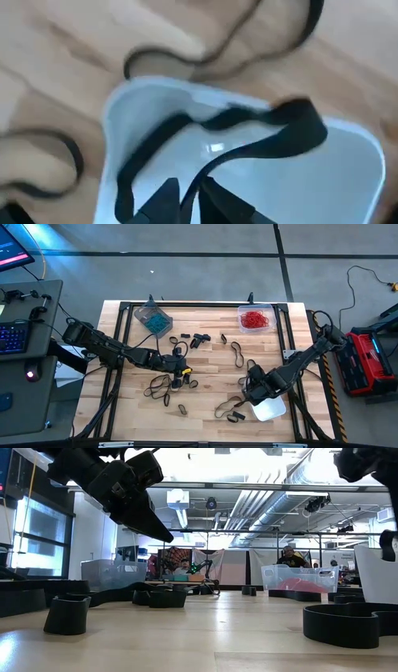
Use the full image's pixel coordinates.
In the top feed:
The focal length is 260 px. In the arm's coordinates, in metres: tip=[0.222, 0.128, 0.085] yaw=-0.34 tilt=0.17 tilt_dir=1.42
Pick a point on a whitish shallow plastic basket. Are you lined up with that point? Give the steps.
Whitish shallow plastic basket: at (354, 200)
Going straight down, the gripper lands at: (184, 144)
Error right in the picture ≈ 0.139 m
Error up in the picture ≈ -0.046 m
Picture right, in the arm's axes = (cos(yaw), sin(yaw)) = (cos(-0.34), sin(-0.34)) = (0.943, -0.333)
Picture up, in the arm's axes = (-sin(yaw), cos(yaw)) = (0.333, 0.943)
Move = error right × picture right + error up × picture up = 0.139 × (0.943, -0.333) + (-0.046) × (0.333, 0.943) = (0.116, -0.090) m
Target = tip + move = (0.222, 0.128) + (0.116, -0.090) = (0.338, 0.038) m
Length of the move = √(0.116² + (-0.090)²) = 0.147 m
Lined up (within 0.02 m)? 0.147 ≥ 0.02, so no
